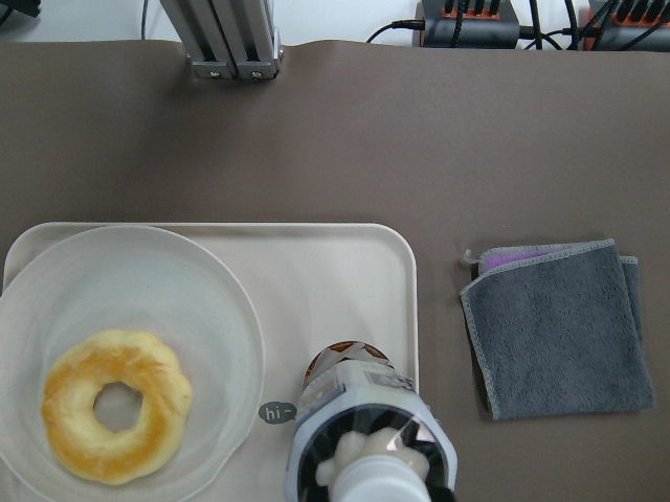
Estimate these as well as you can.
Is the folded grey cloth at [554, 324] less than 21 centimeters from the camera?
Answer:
no
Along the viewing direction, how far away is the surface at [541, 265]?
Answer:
around 36.7 centimeters
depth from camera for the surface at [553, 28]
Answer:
around 46.2 centimeters
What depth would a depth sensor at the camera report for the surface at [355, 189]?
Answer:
around 38.3 centimeters
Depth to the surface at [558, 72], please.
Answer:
around 39.8 centimeters
